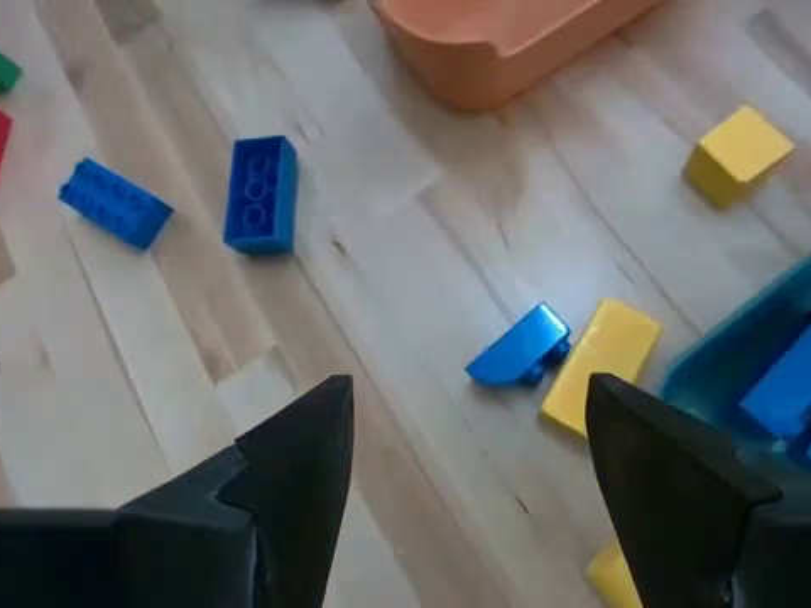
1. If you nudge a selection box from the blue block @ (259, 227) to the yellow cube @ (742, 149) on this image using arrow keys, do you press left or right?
right
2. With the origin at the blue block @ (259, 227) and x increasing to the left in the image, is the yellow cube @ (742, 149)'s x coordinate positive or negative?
negative
